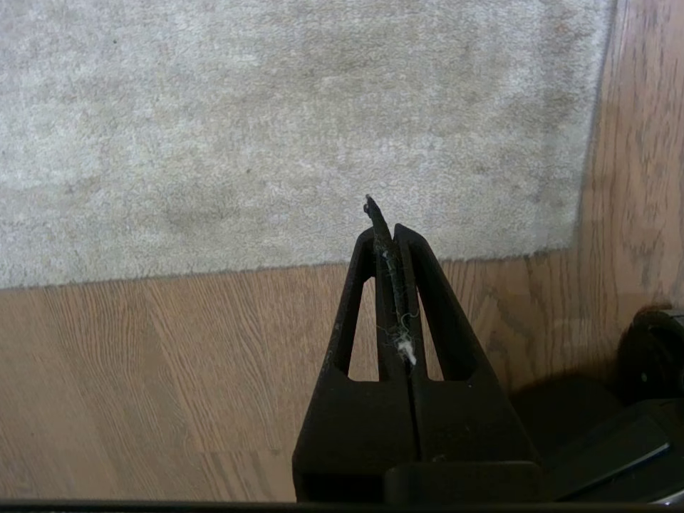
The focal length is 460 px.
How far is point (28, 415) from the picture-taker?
0.63 meters

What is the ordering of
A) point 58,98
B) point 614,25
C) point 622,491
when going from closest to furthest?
point 622,491, point 614,25, point 58,98

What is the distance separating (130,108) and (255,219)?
0.16m

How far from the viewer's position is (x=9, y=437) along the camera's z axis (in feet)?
2.14

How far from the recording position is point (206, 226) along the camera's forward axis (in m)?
0.49

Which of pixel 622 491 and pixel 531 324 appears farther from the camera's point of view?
pixel 531 324

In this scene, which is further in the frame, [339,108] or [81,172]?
[81,172]

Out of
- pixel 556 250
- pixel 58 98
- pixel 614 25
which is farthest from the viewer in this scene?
pixel 556 250

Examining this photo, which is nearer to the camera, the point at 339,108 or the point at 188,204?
the point at 339,108

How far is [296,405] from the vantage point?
0.60 metres

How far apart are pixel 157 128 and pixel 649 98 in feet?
1.55

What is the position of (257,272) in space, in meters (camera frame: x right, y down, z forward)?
(-0.094, 0.018, 0.520)

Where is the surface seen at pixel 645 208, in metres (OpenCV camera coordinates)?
(0.319, -0.051, 0.478)

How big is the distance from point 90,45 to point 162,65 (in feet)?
0.21

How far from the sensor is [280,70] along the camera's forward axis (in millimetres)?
425

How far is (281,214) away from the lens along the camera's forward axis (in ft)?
1.58

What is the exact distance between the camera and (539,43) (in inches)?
15.88

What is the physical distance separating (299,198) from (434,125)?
151 millimetres

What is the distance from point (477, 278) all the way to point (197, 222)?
1.020ft

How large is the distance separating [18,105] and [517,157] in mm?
481

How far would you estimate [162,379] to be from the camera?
23.40 inches

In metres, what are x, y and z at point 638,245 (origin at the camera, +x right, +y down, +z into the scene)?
(0.323, -0.012, 0.495)

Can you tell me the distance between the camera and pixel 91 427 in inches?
25.05
